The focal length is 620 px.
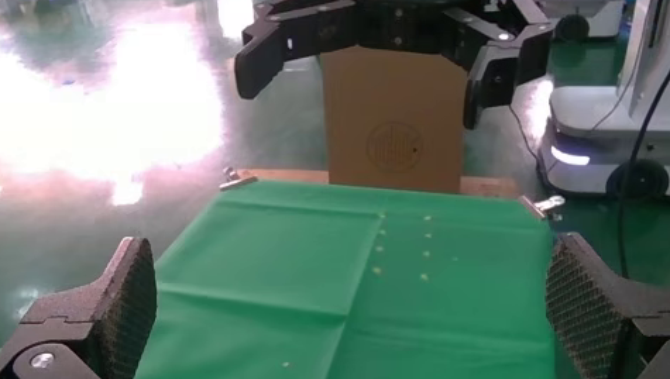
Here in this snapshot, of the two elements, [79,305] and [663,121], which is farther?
[663,121]

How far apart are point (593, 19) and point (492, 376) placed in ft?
10.543

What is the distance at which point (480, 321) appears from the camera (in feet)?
2.545

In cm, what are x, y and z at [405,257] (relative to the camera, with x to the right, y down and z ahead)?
(10.2, 10.0, 90.0)

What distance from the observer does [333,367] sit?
0.715m

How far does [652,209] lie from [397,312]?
59.17 inches

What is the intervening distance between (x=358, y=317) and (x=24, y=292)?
132.4 cm

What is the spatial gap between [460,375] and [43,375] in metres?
0.657

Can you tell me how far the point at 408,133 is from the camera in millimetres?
1604

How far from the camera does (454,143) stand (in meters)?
1.614

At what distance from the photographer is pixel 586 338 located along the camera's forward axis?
0.135 meters

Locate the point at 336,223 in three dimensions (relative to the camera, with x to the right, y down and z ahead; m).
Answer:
(0.001, 0.055, 0.979)

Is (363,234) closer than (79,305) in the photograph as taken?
No

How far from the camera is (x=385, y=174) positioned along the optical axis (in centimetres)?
166.5

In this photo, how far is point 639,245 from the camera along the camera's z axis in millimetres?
1806

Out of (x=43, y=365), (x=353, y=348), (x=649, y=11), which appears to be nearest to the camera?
(x=43, y=365)

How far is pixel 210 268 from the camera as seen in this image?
0.883 m

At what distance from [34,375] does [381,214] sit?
2.982 feet

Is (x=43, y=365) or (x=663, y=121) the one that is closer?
(x=43, y=365)

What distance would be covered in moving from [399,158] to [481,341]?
0.934 m

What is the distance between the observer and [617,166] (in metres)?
1.953

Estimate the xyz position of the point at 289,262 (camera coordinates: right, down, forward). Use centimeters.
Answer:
(-6.7, 10.8, 89.2)

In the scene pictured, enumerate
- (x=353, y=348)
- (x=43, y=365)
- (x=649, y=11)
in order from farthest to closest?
1. (x=649, y=11)
2. (x=353, y=348)
3. (x=43, y=365)
